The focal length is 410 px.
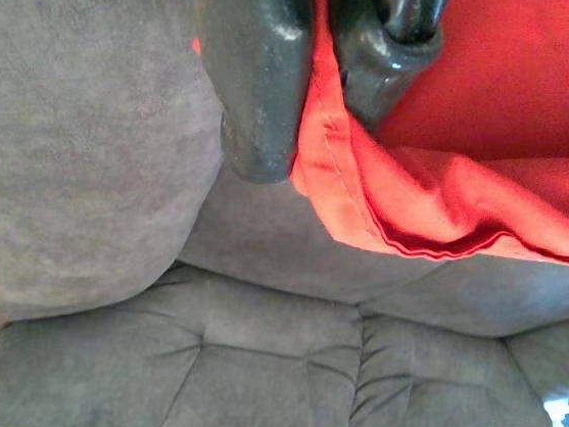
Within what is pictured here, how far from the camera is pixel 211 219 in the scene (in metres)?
0.626

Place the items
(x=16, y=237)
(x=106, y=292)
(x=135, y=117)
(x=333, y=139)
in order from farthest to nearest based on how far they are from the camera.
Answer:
(x=106, y=292)
(x=16, y=237)
(x=135, y=117)
(x=333, y=139)

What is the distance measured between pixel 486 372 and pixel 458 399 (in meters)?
0.117

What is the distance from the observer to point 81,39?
265 mm

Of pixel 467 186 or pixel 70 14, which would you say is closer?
pixel 467 186

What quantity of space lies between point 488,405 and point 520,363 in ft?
0.519

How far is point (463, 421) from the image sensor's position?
959 mm

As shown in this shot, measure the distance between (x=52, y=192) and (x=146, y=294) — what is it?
0.358 metres

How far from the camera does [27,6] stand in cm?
24.7

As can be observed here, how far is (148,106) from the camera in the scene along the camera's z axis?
320 mm

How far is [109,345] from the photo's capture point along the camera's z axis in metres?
0.665

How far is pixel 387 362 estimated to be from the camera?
93.4 cm

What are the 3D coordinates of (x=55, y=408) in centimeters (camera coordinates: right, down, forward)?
(-34.4, 29.3, 61.8)

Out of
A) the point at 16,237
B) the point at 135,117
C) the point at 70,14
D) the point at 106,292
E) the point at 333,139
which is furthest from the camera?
the point at 106,292

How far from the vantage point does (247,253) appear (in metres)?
0.704

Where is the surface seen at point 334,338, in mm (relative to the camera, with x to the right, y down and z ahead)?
(109, 272, 882)

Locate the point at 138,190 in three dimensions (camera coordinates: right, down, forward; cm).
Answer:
(-15.1, -2.4, 41.9)

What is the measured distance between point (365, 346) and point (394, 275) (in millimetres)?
246

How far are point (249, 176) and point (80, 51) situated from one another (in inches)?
10.06

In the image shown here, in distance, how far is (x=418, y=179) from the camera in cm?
6.5

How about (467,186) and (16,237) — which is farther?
(16,237)

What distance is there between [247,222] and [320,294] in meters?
0.302

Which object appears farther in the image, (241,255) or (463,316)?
(463,316)
